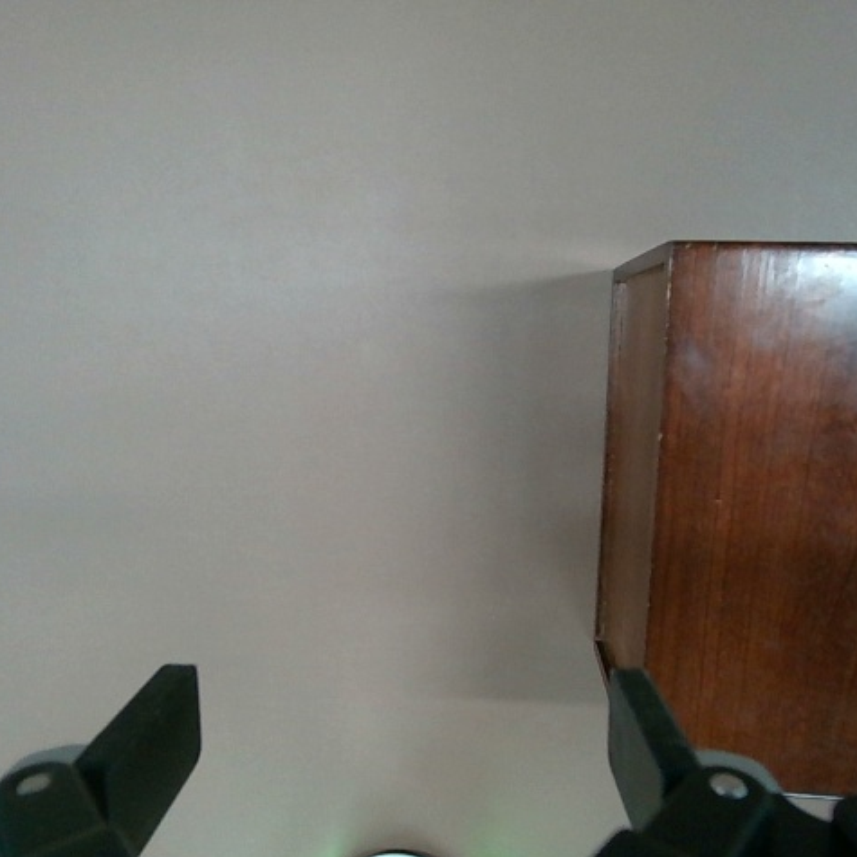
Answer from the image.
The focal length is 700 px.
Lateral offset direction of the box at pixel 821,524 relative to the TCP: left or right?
right

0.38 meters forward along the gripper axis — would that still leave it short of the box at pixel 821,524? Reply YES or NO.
NO

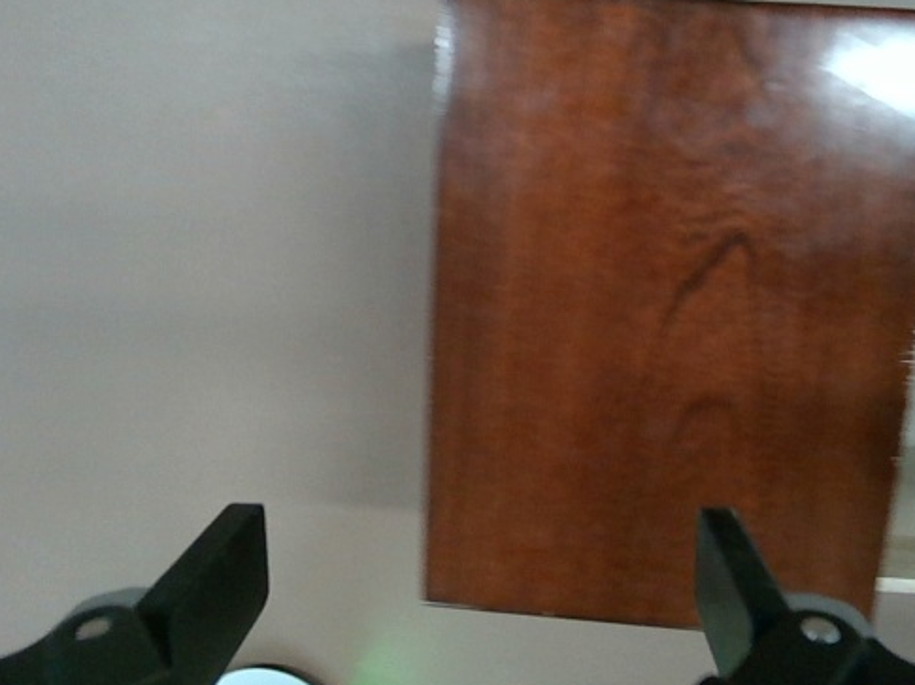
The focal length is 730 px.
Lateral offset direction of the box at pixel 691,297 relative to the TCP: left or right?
right

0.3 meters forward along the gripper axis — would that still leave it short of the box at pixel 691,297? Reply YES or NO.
NO

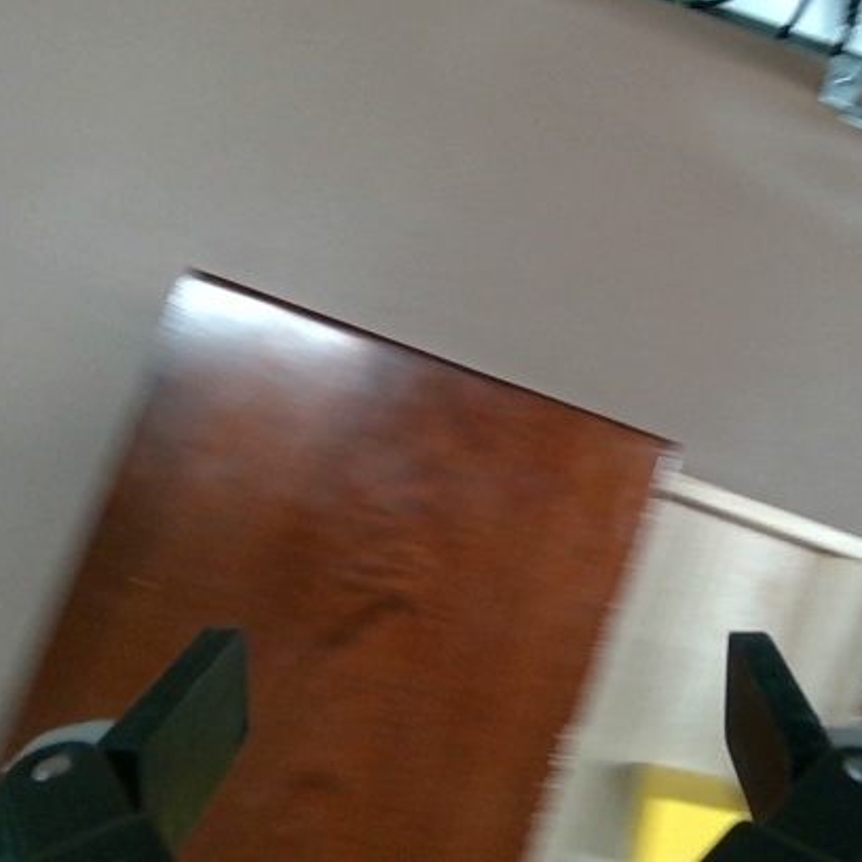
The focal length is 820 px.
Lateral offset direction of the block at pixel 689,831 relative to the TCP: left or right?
right

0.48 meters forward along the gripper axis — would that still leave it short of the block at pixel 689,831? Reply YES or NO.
NO

